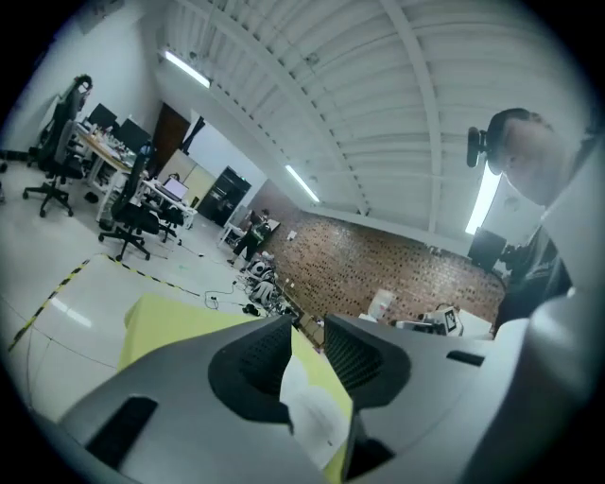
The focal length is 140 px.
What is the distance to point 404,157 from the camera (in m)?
1.568

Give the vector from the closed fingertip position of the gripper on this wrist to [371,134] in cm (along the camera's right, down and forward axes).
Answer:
(85.9, -152.7, 145.7)

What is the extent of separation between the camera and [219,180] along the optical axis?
22.191ft

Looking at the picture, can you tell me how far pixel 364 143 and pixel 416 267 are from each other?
7.184ft

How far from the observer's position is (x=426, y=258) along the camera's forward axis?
6.744 ft

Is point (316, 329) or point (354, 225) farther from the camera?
point (354, 225)

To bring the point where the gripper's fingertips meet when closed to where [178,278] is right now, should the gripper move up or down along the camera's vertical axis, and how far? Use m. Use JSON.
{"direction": "down", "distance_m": 0.374}

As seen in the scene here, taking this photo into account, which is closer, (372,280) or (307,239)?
(372,280)

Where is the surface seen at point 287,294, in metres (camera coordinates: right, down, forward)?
(-0.479, 1.294, 3.498)

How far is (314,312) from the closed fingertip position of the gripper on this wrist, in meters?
3.076

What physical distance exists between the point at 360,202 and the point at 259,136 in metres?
2.722

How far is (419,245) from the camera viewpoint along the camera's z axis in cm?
222.8

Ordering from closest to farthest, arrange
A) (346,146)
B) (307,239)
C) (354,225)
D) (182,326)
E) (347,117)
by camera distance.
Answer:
(182,326) < (347,117) < (346,146) < (354,225) < (307,239)

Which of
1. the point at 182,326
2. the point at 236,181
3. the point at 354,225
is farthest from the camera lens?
the point at 236,181

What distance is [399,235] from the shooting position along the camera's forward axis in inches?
100.29

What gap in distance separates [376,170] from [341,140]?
0.750 m

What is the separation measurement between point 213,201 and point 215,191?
58.1 centimetres

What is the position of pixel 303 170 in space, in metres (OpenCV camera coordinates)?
(-0.071, -1.820, 3.342)

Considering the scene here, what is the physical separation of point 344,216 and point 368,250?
1151 mm

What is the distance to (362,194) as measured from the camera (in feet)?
9.523

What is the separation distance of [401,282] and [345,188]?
2230mm

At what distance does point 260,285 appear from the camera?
2336 mm

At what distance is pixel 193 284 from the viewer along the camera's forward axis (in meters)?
1.529

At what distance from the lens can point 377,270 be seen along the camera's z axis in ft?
8.229

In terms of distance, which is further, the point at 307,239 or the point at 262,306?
the point at 307,239

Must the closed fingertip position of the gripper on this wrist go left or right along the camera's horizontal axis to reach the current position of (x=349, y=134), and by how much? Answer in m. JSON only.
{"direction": "right", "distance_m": 0.616}

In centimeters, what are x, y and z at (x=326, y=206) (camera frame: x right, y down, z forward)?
(60.9, -113.7, 429.5)
